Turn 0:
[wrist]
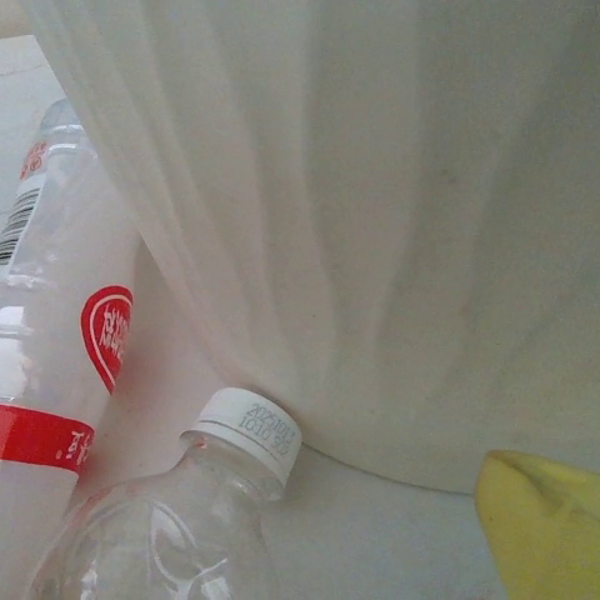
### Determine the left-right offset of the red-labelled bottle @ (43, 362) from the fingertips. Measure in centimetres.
Left 5.6cm

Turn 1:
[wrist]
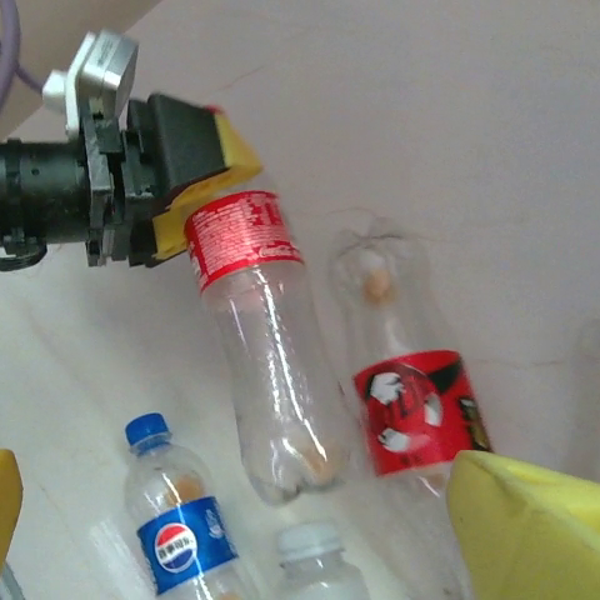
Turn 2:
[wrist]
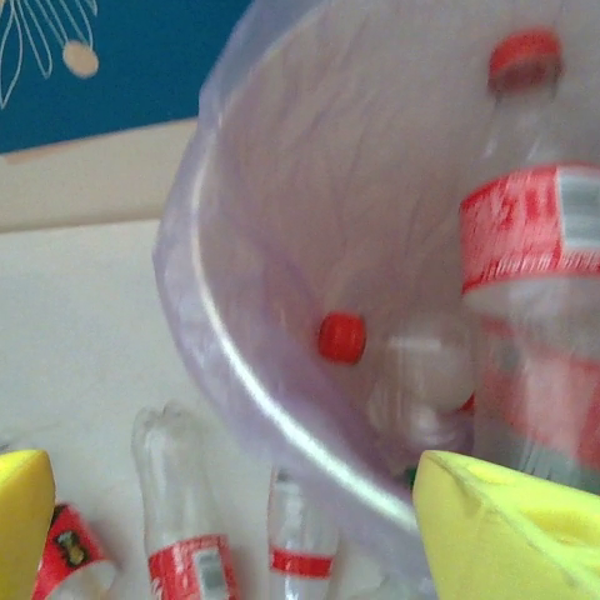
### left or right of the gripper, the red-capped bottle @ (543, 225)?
Right

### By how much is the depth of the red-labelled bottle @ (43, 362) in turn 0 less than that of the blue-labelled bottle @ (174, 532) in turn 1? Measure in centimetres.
15.6cm

